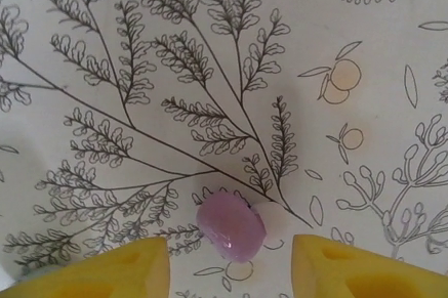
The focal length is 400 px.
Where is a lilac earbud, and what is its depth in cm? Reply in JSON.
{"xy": [231, 228], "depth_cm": 11.5}
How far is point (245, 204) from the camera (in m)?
0.12
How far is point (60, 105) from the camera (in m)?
0.10
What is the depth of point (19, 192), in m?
0.11
